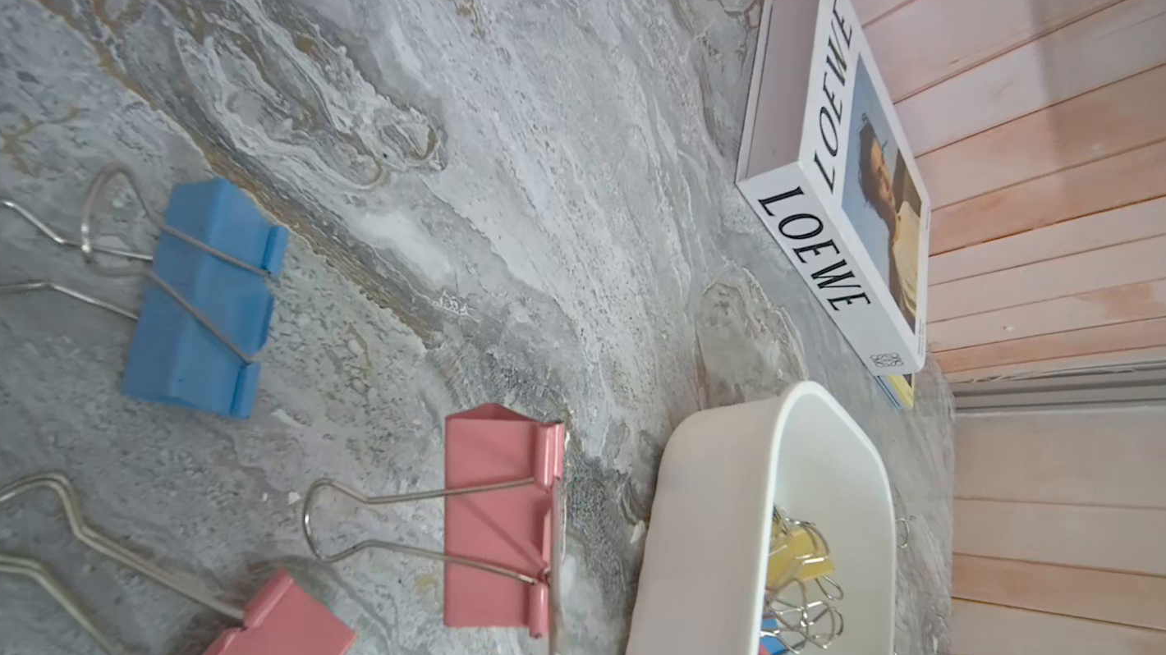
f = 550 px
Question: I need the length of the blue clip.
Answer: 50 mm

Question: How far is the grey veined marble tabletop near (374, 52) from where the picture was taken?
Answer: 182 mm

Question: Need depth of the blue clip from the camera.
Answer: 127 mm

